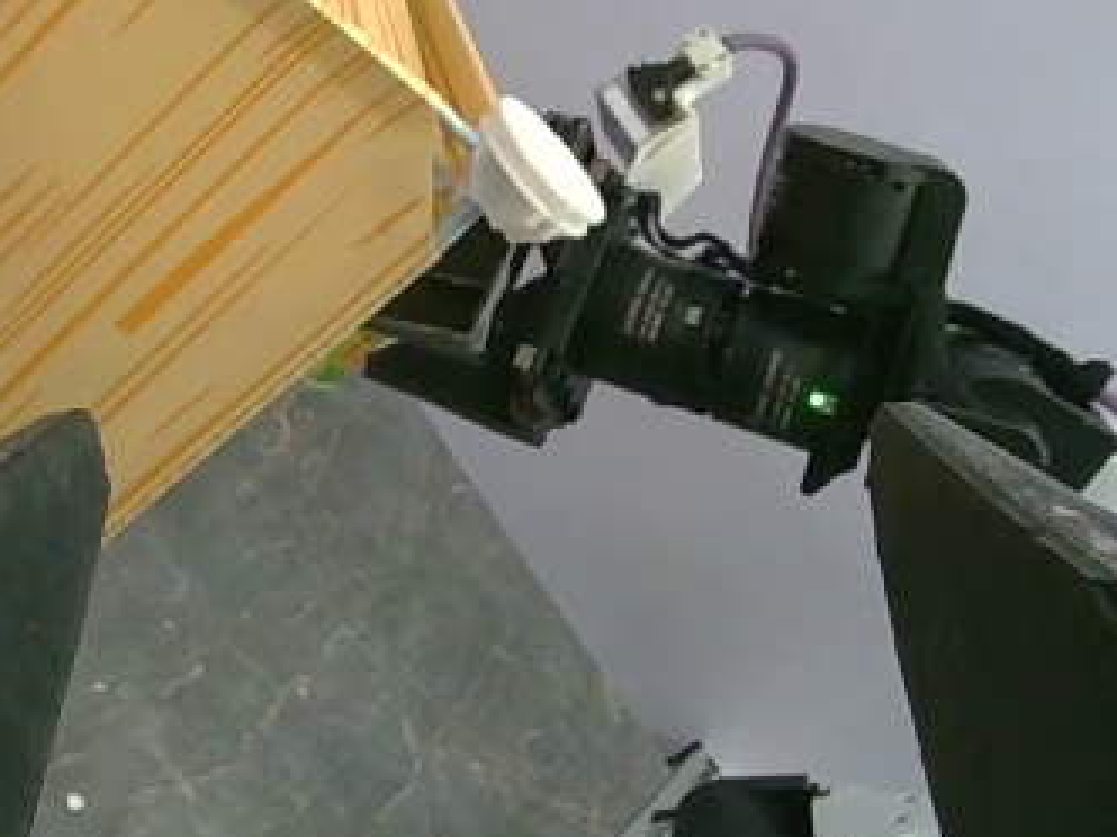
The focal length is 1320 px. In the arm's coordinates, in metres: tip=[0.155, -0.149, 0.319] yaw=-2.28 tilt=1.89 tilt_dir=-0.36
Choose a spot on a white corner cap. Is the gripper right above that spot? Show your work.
White corner cap: at (528, 183)
Spot straight below the gripper: below the picture
Offset right in the picture: about 0.020 m
Offset up in the picture: about 0.137 m
Picture right, in the arm's axes = (cos(yaw), sin(yaw)) = (cos(-2.28), sin(-2.28)) = (-0.651, -0.759)
Picture up, in the arm's axes = (-sin(yaw), cos(yaw)) = (0.759, -0.651)
Move = offset right * picture right + offset up * picture up = 0.020 * (-0.651, -0.759) + 0.137 * (0.759, -0.651) = (0.091, -0.104) m
Goal = tip + move = (0.155, -0.149) + (0.091, -0.104) = (0.246, -0.253) m
Length of the move = sqrt(0.091^2 + (-0.104)^2) = 0.138 m
Lined up (within 0.02 m)? 0.138 >= 0.02, so no
